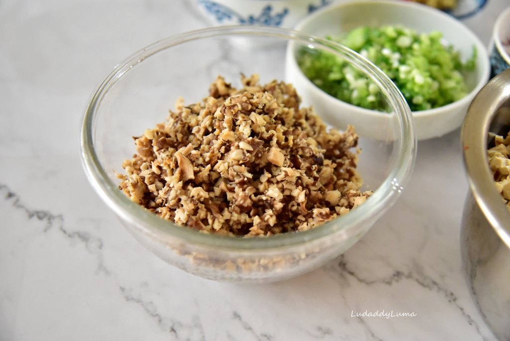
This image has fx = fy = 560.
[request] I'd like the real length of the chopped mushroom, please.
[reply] That's around 116mm.
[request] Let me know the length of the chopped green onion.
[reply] Probably 117mm.
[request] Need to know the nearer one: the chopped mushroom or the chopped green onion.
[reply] The chopped mushroom is closer to the camera.
